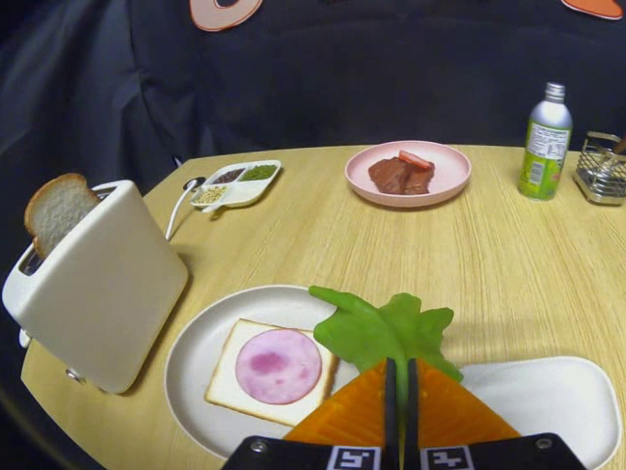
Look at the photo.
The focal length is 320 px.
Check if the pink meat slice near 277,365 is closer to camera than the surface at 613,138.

yes

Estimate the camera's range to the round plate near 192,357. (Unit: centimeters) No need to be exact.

around 29 cm

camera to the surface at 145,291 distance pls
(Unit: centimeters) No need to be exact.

around 32 cm

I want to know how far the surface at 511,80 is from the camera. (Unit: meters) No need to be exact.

around 0.51 m

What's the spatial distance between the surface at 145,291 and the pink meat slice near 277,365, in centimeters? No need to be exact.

around 19 cm

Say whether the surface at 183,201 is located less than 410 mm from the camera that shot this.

no

